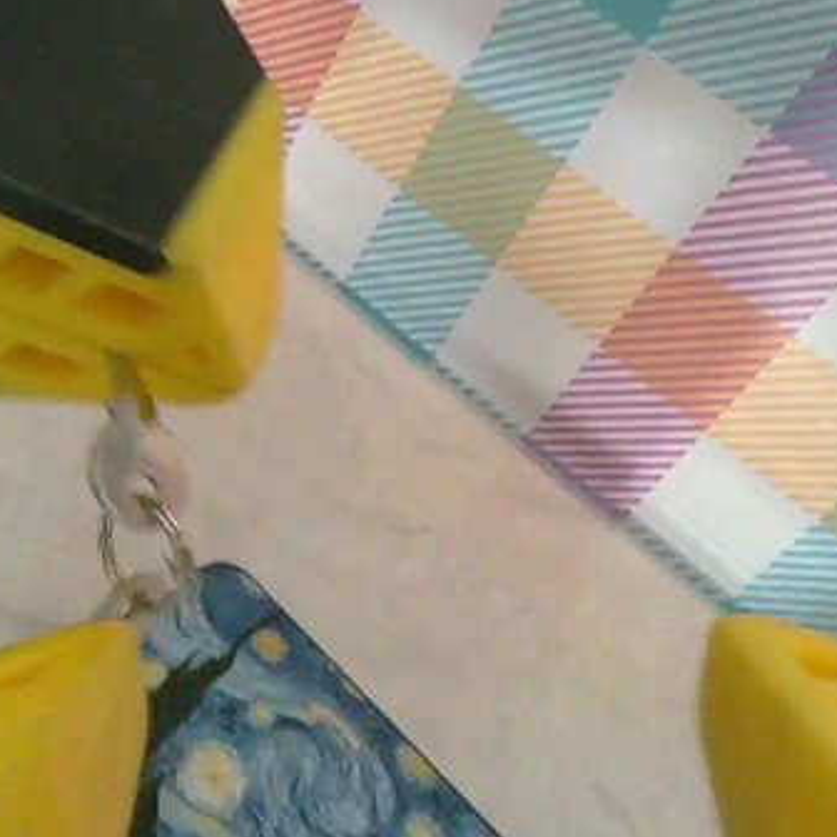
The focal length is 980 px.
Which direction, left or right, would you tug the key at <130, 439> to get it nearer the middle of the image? right
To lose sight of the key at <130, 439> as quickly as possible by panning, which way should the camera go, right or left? right
